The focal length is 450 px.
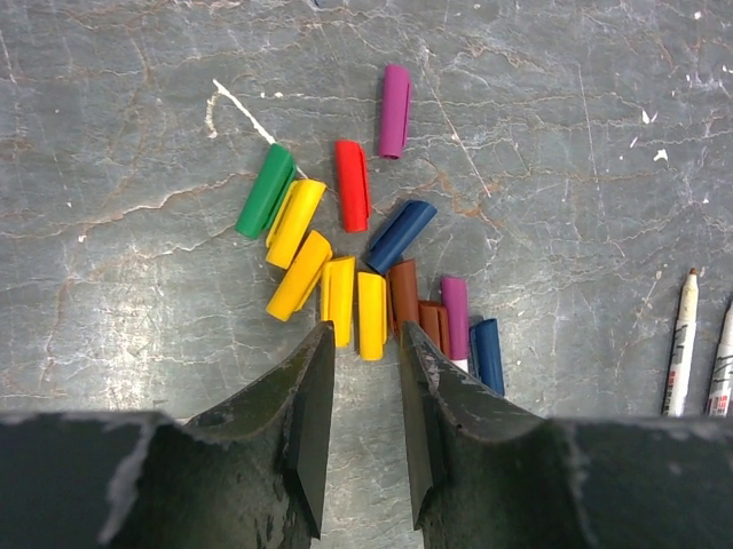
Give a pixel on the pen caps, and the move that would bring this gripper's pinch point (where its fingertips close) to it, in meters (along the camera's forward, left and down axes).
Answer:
(371, 315), offset (0.060, -0.001, 0.000)

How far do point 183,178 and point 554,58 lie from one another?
20.4 cm

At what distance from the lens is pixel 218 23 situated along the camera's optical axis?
7.60 inches

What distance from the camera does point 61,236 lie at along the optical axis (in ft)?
0.590

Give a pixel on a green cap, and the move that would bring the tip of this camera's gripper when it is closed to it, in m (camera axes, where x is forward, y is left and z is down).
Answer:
(267, 190), offset (0.043, 0.043, -0.055)

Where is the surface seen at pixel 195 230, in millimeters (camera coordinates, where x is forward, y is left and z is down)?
(194, 78, -19)

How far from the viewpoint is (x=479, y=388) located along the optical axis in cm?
9.1

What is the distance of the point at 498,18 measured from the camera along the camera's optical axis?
0.232 metres

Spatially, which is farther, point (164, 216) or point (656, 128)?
point (656, 128)

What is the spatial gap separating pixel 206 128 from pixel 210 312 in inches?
3.18

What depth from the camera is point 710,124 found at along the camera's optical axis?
0.912 feet

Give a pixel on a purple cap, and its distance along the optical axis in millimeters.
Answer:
(394, 111), 208 millimeters

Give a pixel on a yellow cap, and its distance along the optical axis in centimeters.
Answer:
(296, 223), 19.6 centimeters

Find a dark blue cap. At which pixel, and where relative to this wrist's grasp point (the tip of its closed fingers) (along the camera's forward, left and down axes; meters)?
[400, 236], offset (0.061, -0.015, -0.037)

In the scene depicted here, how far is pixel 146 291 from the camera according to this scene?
0.190 m

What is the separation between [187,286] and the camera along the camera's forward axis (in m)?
0.195

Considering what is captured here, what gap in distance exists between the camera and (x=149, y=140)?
18.8cm

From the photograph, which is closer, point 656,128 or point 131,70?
point 131,70

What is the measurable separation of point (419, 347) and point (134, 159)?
148mm

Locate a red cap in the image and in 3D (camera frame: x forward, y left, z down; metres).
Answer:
[352,184], at (0.203, 0.010, -0.040)

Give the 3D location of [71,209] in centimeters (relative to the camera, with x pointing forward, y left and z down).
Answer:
(18.0, 12.3, -2.6)

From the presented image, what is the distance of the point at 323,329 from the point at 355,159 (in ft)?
0.316

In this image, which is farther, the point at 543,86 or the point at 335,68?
the point at 543,86
